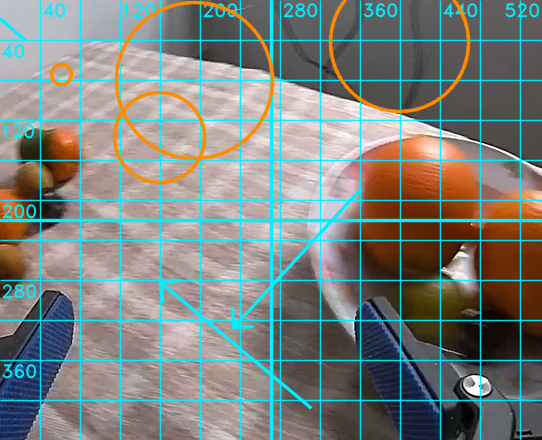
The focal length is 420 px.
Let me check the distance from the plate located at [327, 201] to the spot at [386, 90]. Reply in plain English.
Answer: The distance of the plate located at [327, 201] from the spot at [386, 90] is about 0.468 meters.
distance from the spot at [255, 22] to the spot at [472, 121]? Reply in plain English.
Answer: Taking depth into account, the spot at [255, 22] and the spot at [472, 121] are 0.386 meters apart.
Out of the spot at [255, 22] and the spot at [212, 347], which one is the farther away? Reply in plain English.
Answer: Out of the spot at [255, 22] and the spot at [212, 347], the one further from the camera is the spot at [255, 22].
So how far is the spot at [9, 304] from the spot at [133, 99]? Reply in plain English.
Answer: Straight-line distance, the spot at [9, 304] to the spot at [133, 99]: 0.223 meters.
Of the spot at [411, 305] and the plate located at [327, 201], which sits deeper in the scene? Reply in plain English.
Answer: Depth comparison of the spot at [411, 305] and the plate located at [327, 201]: the farther is the plate located at [327, 201].
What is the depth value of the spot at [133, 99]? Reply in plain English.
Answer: The image puts the spot at [133, 99] at a depth of 0.352 meters.
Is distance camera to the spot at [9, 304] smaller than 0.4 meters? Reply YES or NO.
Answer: YES
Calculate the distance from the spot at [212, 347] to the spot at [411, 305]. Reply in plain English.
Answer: Going straight from the spot at [212, 347] to the spot at [411, 305] covers 0.094 meters.
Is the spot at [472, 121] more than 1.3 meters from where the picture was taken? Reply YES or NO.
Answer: NO
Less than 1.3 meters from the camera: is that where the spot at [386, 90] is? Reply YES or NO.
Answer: YES
